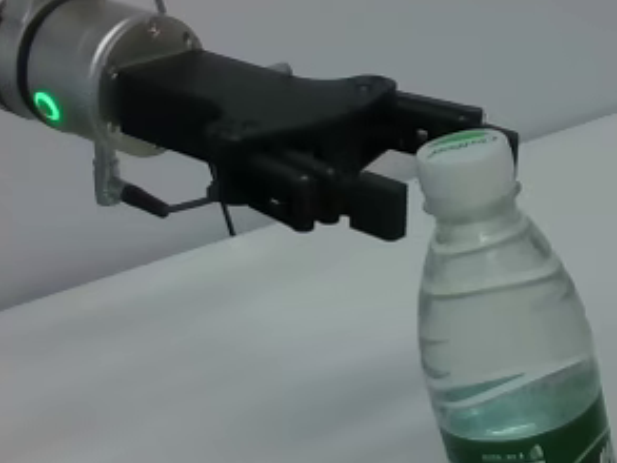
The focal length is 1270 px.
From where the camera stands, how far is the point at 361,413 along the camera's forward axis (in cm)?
64.4

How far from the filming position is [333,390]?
0.68m

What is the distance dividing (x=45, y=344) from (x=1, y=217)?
0.411ft

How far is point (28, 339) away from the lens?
86.0cm

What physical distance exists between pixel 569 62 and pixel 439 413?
24.09 inches

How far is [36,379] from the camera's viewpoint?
79.6cm

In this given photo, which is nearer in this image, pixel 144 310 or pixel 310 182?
pixel 310 182

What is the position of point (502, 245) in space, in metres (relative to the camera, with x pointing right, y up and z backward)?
(0.062, -0.004, -0.407)

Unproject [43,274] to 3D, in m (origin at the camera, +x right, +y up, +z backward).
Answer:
(-0.190, -0.031, -0.945)

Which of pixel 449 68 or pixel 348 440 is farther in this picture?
pixel 449 68

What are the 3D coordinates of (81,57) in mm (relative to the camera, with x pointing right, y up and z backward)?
(-86, 67, -502)

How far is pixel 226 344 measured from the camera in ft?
2.53

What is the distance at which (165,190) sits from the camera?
0.95 metres

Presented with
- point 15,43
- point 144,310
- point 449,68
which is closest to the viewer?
point 15,43

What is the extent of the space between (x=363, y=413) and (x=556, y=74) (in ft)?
1.46

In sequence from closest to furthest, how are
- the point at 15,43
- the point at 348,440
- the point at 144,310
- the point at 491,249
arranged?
the point at 491,249
the point at 15,43
the point at 348,440
the point at 144,310

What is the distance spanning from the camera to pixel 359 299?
78.1 centimetres

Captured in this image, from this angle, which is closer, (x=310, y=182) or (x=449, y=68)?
(x=310, y=182)

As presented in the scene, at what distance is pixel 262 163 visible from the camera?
0.45m

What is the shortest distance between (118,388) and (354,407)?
165 mm

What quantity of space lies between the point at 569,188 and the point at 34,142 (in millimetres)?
375

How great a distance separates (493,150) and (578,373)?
3.22 inches

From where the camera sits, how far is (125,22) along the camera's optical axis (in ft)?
1.65
